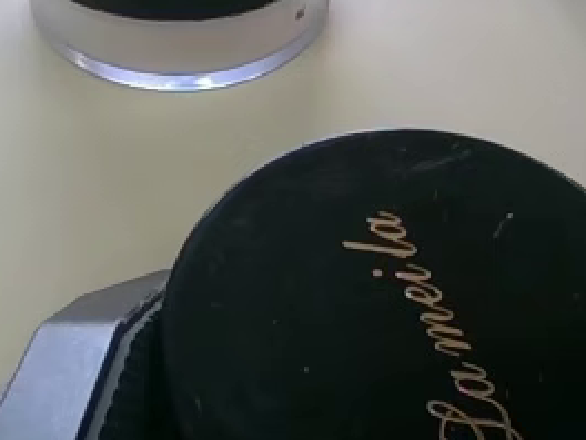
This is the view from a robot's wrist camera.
<question>Estimate, in the real 3D scene, the distance from pixel column 9, row 3 to the compact at column 418, row 374. Answer in cm.</question>
<answer>10.9 centimeters</answer>
<question>In terms of distance from the camera, does the compact at column 418, row 374 exceed pixel column 405, row 74?</question>
<answer>no</answer>
<question>Find the depth of pixel column 9, row 3. Answer in cm.</question>
<answer>15.2 centimeters</answer>
<question>Could you check which is nearer to the camera, pixel column 540, row 72 or pixel column 376, row 232?</question>
<answer>pixel column 376, row 232</answer>
<question>What's the straight distance from pixel column 211, row 223 over to pixel column 429, row 98, in cm?</question>
<answer>6.7 centimeters</answer>
<question>Estimate how far from the lens pixel column 211, row 223 is. Answer in cm.</question>
<answer>8.5 centimeters</answer>
<question>Check which of pixel column 429, row 98 and pixel column 362, row 412 is farther from the camera.</question>
<answer>pixel column 429, row 98</answer>
<question>How distant is pixel column 376, row 232 from pixel column 362, row 412, in cm?</question>
<answer>1.9 centimeters</answer>
